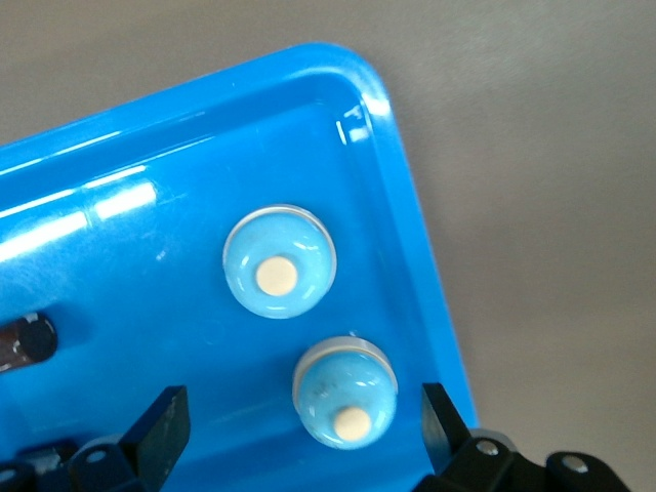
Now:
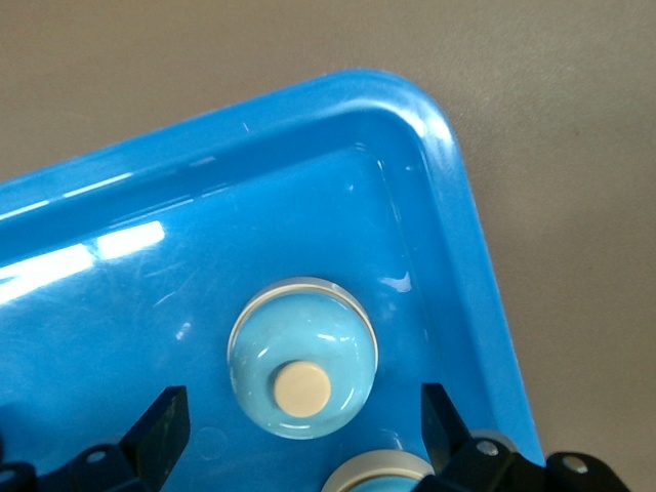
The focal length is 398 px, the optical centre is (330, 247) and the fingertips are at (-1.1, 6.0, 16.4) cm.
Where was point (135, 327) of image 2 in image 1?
[153, 242]
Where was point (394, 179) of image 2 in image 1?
[347, 130]
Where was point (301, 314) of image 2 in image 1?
[277, 226]
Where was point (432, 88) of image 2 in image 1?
[376, 56]
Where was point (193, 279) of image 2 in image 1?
[195, 205]
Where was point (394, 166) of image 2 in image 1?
[346, 119]
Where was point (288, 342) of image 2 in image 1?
[267, 245]
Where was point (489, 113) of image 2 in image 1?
[422, 75]
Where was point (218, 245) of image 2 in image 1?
[213, 180]
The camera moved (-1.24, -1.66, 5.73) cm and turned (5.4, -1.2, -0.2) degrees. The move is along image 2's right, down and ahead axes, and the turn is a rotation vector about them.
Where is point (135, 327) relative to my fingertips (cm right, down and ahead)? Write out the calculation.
Same point in image 1: (153, 242)
Lens distortion: small
Corrected for the turn = (153, 242) rotated by (-5.4, 1.2, 0.2) degrees = (162, 279)
Parallax in y = 279 - 327 = -48 px
Pixels from centre = 279 - 247 = 32 px
Depth = (focal length * move down - pixels from centre * move ahead) / parallax = (398 * (-1.66) - 32 * 5.73) / (-48) = (-660.68 - 183.36) / (-48) = -844.04 / (-48) = 17.6 cm
Right of the camera = (x - centre x) * depth / focal length = (135 - 330) * 17.6 / 398 = -8.6 cm
Down from the camera = (y - centre y) * depth / focal length = (327 - 247) * 17.6 / 398 = 3.5 cm
From the fingertips = (right, down, depth) - fingertips = (-8.6, 3.5, 17.6) - (-1.1, 6.0, 16.4) = (-7.5, -2.5, 1.2) cm
Between the fingers? no
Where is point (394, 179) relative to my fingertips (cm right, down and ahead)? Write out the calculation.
Same point in image 1: (347, 130)
Lens distortion: small
Corrected for the turn = (347, 130) rotated by (-5.4, 1.2, 0.2) degrees = (355, 170)
Parallax in x = 355 - 394 = -39 px
Pixels from centre = 355 - 330 = 25 px
Depth = (focal length * move right - pixels from centre * move ahead) / parallax = (398 * (-1.24) - 25 * 5.73) / (-39) = (-493.52 - 143.25) / (-39) = -636.77 / (-39) = 16.3 cm
Right of the camera = (x - centre x) * depth / focal length = (394 - 330) * 16.3 / 398 = 2.6 cm
Down from the camera = (y - centre y) * depth / focal length = (179 - 247) * 16.3 / 398 = -2.8 cm
From the fingertips = (right, down, depth) - fingertips = (2.6, -2.8, 16.3) - (-1.1, 6.0, 16.4) = (3.7, -8.8, -0.1) cm
Between the fingers? no
